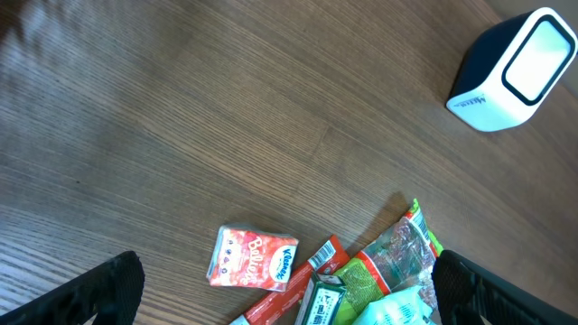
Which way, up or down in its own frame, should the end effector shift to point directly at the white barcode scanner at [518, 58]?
up
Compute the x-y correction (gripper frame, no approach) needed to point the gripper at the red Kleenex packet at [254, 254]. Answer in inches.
1.2 left and 4.5 down
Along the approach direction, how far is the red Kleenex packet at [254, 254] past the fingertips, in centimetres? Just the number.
12.8
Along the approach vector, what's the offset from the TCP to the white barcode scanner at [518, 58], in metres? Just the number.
0.273
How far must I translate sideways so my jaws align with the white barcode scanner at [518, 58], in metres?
0.257 right
